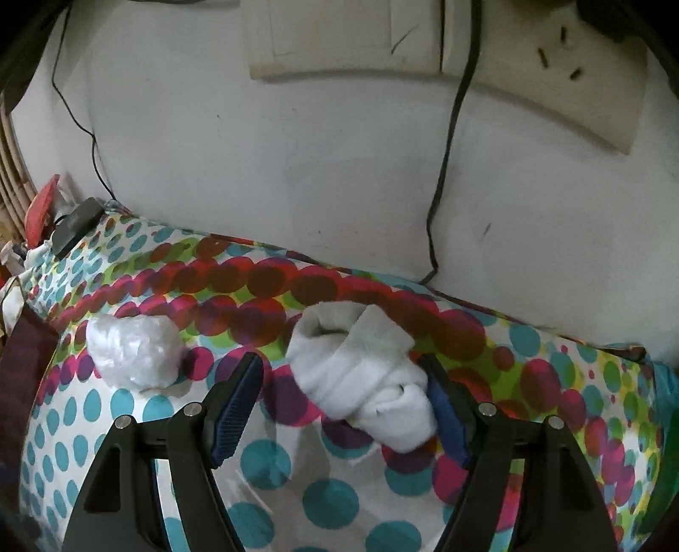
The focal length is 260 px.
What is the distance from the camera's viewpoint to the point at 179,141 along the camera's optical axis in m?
0.136

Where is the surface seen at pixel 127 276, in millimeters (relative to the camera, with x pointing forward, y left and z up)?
(176, 189, 11)

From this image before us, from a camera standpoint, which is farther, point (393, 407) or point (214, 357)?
point (214, 357)

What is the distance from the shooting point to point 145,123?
5.14 inches

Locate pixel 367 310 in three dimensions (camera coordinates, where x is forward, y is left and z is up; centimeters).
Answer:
(10.4, -1.2, -0.9)

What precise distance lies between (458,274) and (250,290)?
0.408 feet

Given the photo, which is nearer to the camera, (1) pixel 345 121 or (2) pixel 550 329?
(1) pixel 345 121

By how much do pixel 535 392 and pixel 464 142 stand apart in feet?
0.421

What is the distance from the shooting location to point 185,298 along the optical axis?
0.157 metres

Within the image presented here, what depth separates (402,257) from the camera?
0.143 metres

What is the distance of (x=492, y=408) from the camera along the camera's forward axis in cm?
6.9

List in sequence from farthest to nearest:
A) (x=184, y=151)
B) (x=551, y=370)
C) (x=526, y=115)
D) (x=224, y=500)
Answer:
(x=184, y=151) → (x=551, y=370) → (x=224, y=500) → (x=526, y=115)

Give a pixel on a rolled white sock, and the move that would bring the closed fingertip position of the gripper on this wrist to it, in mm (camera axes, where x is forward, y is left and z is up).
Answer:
(361, 374), offset (-42, -7, 7)

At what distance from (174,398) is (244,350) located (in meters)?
0.051

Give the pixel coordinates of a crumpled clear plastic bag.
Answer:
(132, 353)

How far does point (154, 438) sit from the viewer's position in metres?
0.057

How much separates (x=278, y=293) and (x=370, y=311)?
71 millimetres

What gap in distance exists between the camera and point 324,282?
15.9 cm

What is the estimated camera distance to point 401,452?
9.6 cm
